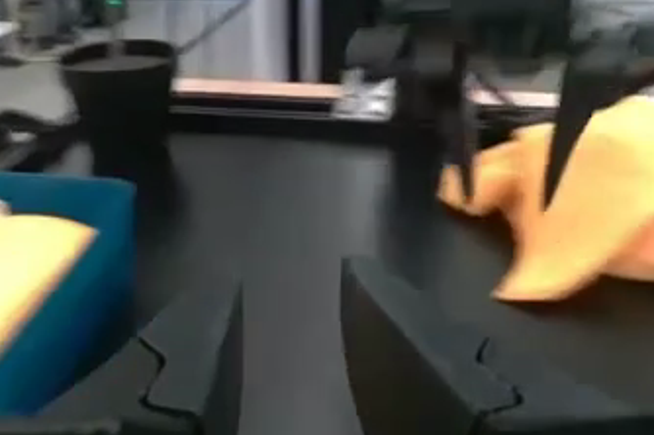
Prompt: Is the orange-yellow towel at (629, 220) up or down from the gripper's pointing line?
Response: down

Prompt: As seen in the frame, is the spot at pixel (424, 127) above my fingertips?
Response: yes

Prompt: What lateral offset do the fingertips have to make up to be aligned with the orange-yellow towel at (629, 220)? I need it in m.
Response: right: 0.230 meters

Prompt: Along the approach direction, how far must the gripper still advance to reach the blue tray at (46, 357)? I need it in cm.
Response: approximately 17.2 centimeters

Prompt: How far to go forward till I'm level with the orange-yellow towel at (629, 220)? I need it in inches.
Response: approximately 10.2 inches

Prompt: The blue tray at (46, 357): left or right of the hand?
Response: left

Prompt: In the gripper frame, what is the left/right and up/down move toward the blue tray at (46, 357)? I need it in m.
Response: left: 0.107 meters / down: 0.138 meters

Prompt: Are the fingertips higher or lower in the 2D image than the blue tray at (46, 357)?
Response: higher

